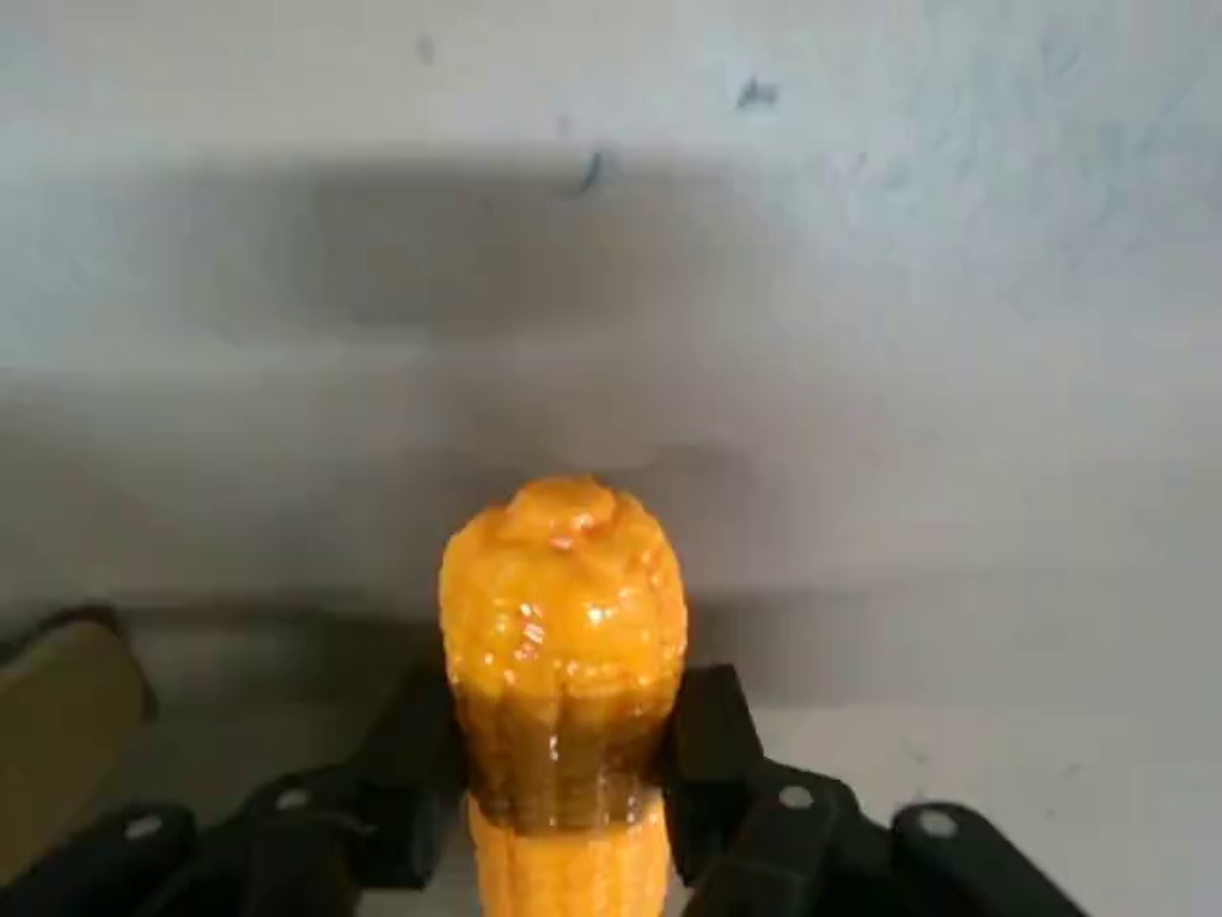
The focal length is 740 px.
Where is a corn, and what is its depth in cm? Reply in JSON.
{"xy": [562, 591], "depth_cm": 11.6}
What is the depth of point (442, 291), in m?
0.146
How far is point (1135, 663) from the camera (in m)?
0.172
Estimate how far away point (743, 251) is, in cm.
14.3
